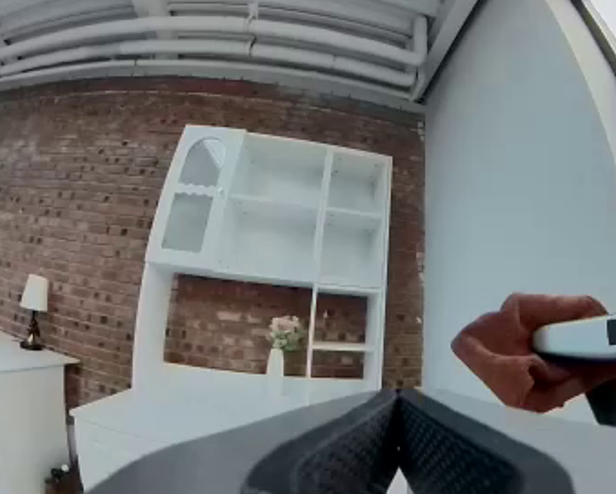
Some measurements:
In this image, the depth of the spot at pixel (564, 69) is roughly 52.8 cm.
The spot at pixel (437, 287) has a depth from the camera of 127.9 cm.
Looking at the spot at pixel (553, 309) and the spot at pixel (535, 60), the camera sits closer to the spot at pixel (553, 309).
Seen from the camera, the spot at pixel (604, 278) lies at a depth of 39.5 cm.
